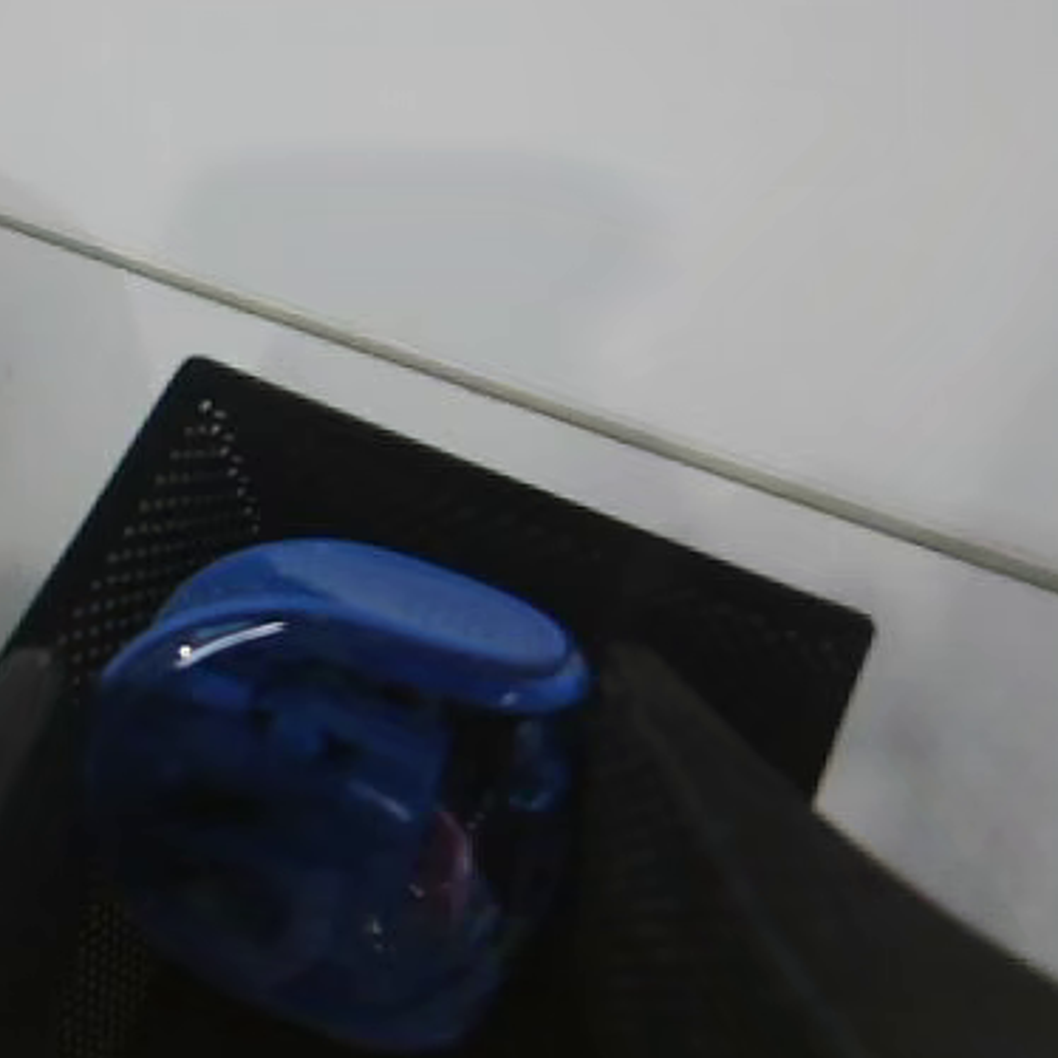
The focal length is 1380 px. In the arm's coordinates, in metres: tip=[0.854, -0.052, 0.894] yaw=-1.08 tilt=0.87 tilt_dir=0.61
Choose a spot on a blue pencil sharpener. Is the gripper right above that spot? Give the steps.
Blue pencil sharpener: pixel (332, 759)
Where the gripper would land: (320, 687)
Gap right in the picture: about 0.002 m
Gap up in the picture: about -0.008 m
Picture right, in the arm's axes = (cos(yaw), sin(yaw)) = (cos(-1.08), sin(-1.08)) = (0.471, -0.882)
Picture up, in the arm's axes = (-sin(yaw), cos(yaw)) = (0.882, 0.471)
Move = gap right * picture right + gap up * picture up = 0.002 * (0.471, -0.882) + (-0.008) * (0.882, 0.471) = (-0.006, -0.006) m
Goal = tip + move = (0.854, -0.052) + (-0.006, -0.006) = (0.848, -0.058) m
Length of the move = sqrt((-0.006)^2 + (-0.006)^2) = 0.008 m
Lined up (within 0.02 m)? 0.008 < 0.02, so yes
